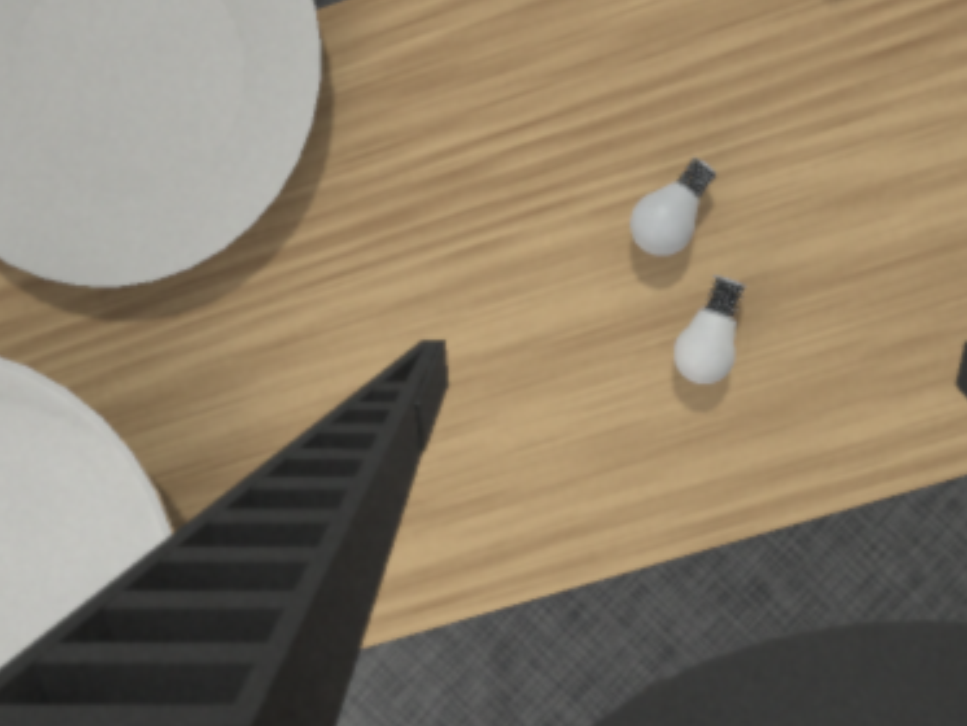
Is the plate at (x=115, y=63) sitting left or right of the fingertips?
left
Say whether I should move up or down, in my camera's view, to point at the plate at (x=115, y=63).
up
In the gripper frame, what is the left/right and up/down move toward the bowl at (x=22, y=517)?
left by 25.3 cm; down by 12.8 cm
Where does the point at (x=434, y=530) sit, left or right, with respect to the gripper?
left
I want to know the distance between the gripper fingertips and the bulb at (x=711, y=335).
11.9 cm
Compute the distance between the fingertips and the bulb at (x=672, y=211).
12.4 cm
